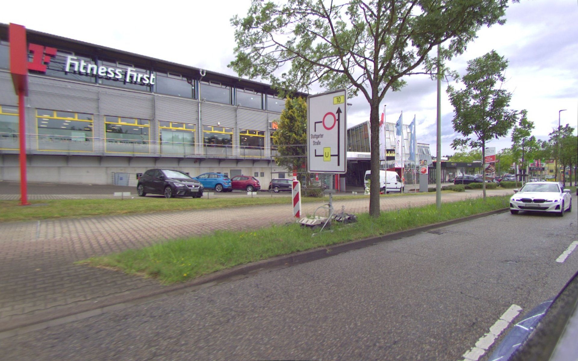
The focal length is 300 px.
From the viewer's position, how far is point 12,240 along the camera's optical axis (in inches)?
239

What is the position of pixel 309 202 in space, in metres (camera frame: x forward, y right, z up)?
(14.72, 1.17, -1.21)

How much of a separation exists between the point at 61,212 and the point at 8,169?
1620 centimetres

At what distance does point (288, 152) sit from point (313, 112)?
965 centimetres

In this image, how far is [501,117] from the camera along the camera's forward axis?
1463 cm

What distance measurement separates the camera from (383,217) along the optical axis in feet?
28.4

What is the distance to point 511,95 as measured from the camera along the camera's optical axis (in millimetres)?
14699

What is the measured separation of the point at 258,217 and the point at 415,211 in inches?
219

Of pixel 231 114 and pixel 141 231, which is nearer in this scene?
pixel 141 231

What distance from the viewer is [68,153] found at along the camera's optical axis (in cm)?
2082

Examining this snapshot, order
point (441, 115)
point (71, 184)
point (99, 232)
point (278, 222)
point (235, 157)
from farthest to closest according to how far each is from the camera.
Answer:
point (235, 157) > point (71, 184) > point (441, 115) > point (278, 222) > point (99, 232)

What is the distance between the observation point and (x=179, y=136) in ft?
92.2

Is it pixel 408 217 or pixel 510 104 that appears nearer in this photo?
pixel 408 217

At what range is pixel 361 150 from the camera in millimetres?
49928

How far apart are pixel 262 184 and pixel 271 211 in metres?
22.6

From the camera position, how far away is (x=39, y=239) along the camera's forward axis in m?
6.26

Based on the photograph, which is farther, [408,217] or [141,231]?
[408,217]

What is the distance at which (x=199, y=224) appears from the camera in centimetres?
816

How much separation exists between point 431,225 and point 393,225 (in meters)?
1.88

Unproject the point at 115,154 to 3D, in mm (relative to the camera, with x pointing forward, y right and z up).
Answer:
(22701, -12916, 1632)

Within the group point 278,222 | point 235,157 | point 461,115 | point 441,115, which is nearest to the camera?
point 278,222

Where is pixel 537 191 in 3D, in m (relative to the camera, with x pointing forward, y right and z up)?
(13.28, 11.20, -0.62)

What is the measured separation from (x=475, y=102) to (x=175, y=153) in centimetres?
2320
